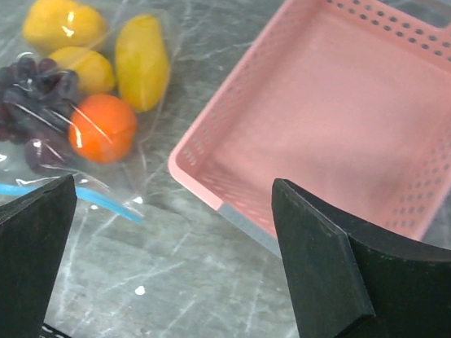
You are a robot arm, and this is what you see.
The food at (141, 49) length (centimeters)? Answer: 11.5 cm end to end.
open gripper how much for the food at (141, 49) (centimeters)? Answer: Best guess: 6.0 cm.
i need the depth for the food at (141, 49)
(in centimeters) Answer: Looks like 40.3 cm.
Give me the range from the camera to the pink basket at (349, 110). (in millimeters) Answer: Depth: 400 mm.
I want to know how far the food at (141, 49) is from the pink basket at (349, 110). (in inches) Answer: I get 9.7 in.
